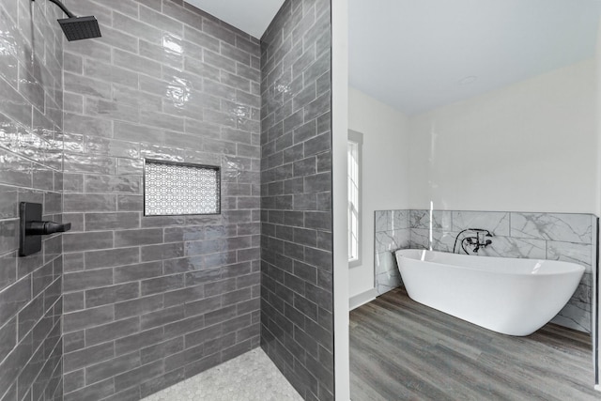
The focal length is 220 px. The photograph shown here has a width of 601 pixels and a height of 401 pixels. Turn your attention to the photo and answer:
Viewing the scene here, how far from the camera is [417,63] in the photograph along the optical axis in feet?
7.53

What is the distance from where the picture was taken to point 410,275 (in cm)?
275

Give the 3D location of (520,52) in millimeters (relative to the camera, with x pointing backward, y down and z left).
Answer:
(-2031, -1379, -2046)

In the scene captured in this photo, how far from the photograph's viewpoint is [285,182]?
1690 mm

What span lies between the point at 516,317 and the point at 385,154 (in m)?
2.23

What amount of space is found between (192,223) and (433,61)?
278 centimetres

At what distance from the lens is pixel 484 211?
2.83 meters

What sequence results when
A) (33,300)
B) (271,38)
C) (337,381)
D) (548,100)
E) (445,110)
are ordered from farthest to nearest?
(445,110) > (548,100) > (271,38) > (337,381) > (33,300)

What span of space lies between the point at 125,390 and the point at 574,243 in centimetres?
407

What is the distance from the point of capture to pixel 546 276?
74.3 inches

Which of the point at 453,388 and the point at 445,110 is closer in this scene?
the point at 453,388

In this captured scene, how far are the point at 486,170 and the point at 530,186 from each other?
45cm

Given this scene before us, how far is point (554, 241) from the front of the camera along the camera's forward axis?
7.63 feet

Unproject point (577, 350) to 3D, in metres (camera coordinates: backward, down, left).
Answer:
(-1.81, 1.24, -2.29)

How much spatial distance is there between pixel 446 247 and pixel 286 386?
283 centimetres

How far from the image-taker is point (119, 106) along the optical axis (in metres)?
1.43

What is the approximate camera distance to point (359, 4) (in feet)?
5.58

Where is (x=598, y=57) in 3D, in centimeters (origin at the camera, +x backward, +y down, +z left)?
(-160, -105, -219)

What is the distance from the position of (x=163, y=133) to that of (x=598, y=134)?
3.19m

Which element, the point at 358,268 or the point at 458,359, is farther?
the point at 358,268

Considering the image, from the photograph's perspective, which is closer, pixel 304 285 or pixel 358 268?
pixel 304 285

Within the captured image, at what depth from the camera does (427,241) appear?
11.0 ft

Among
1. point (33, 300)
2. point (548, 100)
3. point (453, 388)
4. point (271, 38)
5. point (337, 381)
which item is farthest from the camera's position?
point (548, 100)
